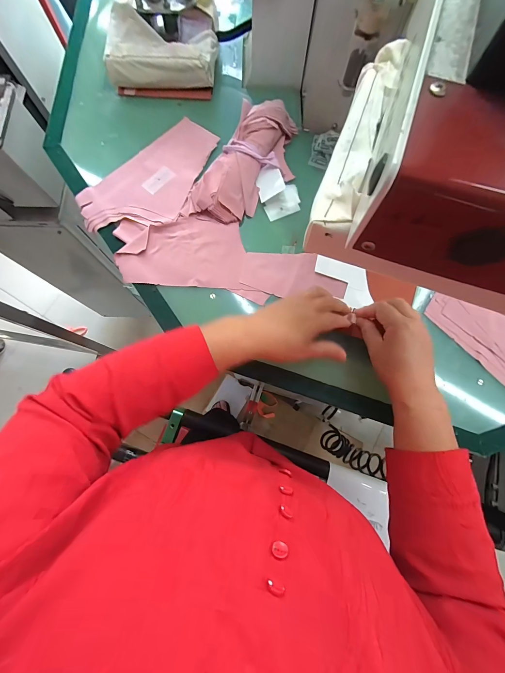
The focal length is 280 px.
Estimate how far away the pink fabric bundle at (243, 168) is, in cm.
40.2
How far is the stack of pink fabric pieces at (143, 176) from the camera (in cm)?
42.0
